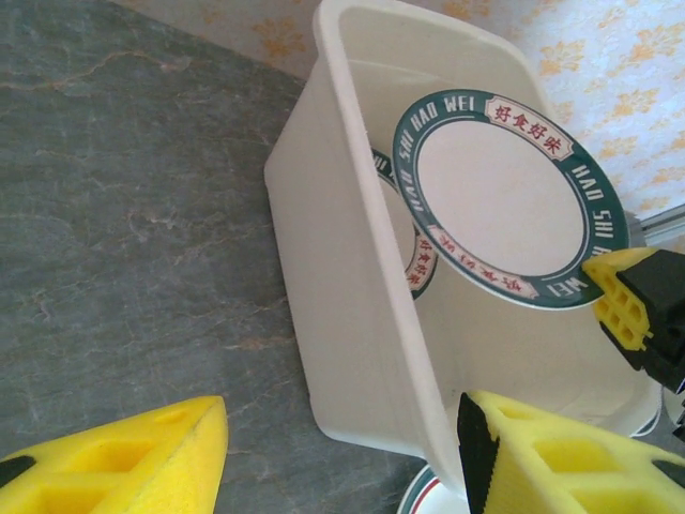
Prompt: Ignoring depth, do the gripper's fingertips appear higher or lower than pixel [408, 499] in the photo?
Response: Higher.

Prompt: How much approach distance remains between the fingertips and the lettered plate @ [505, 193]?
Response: 0.224 metres.

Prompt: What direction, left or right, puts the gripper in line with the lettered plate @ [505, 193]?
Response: Right.

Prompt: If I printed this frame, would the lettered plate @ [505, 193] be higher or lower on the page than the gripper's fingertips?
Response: Higher.

